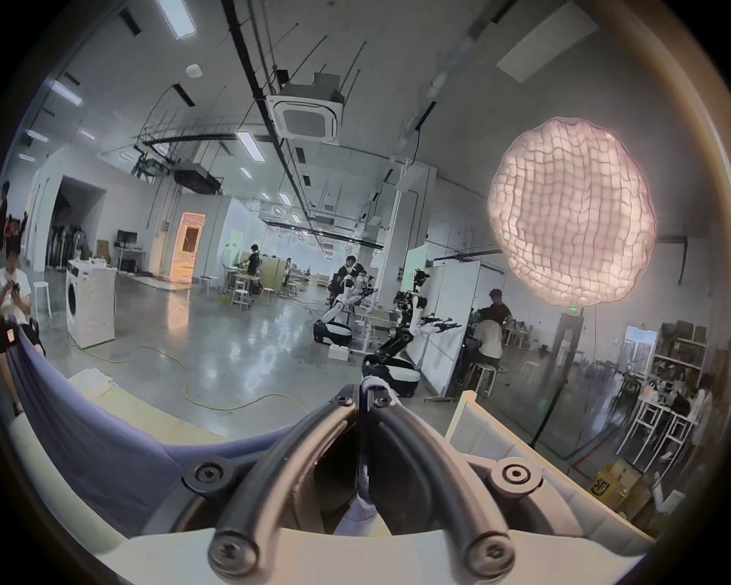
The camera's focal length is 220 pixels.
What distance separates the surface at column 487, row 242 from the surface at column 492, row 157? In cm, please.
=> 370 centimeters
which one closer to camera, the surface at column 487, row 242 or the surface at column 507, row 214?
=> The surface at column 507, row 214
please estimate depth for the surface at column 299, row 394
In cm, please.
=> 201 centimeters
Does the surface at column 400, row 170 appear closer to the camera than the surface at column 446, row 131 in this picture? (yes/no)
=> No
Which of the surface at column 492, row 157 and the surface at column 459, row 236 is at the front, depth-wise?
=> The surface at column 492, row 157
